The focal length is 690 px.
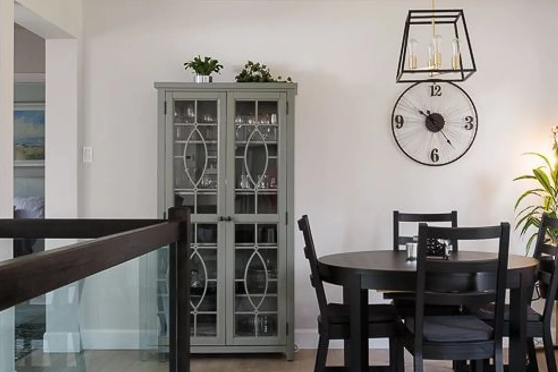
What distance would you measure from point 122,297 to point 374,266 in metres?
1.30

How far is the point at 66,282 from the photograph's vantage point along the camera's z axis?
1696 mm

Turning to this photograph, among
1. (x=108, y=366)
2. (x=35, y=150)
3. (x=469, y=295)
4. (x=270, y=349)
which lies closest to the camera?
(x=108, y=366)

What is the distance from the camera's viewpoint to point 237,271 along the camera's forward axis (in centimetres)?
456

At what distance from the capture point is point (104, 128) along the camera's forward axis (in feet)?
16.5

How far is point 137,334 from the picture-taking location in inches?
103

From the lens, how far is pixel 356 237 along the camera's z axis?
492 centimetres

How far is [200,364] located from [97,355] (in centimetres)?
234

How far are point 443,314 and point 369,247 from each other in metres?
1.35

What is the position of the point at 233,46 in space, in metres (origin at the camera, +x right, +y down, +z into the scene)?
(-0.31, -0.99, 4.97)

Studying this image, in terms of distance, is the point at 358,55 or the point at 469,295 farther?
the point at 358,55

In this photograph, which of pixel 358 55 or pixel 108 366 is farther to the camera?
pixel 358 55

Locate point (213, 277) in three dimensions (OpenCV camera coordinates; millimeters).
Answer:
(-419, 600, 4582)

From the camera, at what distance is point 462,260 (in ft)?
11.1

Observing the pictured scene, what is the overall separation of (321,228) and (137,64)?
5.76 feet

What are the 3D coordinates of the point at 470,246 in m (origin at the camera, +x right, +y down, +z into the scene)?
(1.34, 0.42, 4.74)

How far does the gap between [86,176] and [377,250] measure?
2.16 m

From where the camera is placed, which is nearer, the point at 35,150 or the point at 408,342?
the point at 408,342

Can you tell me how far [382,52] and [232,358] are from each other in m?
2.36

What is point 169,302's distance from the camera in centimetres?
306

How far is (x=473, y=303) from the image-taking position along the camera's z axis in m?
3.24

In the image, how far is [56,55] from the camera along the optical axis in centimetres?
495

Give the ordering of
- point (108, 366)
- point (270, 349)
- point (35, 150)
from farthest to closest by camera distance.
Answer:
point (35, 150) → point (270, 349) → point (108, 366)
